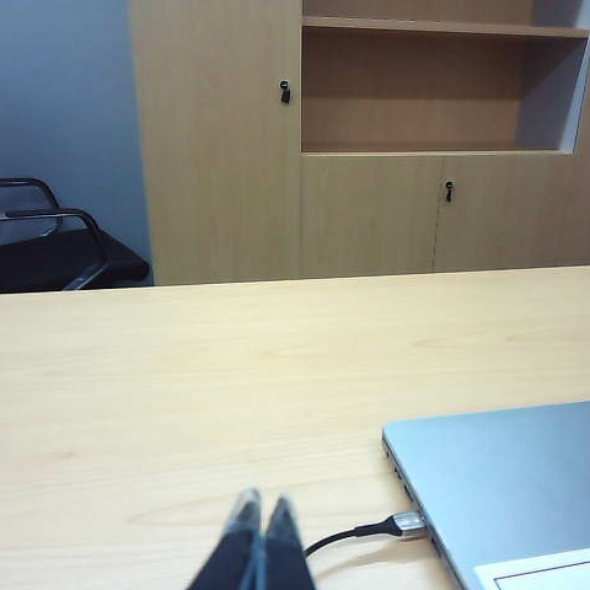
the silver laptop from gripper fingertips ... 293 mm
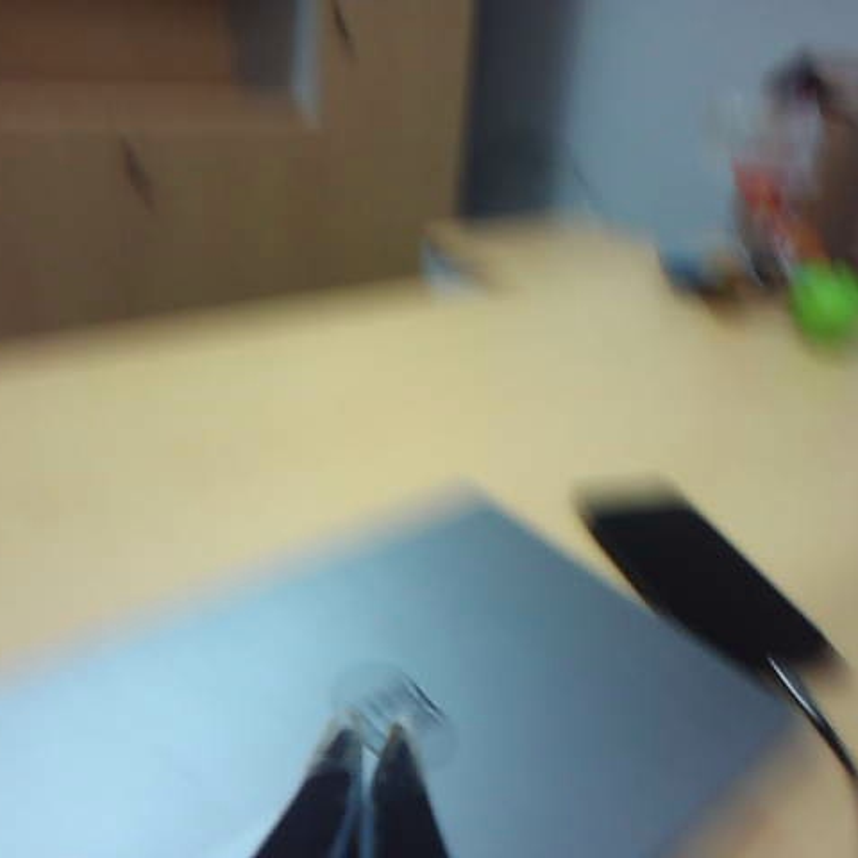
the silver laptop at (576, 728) from gripper fingertips ... 291 mm
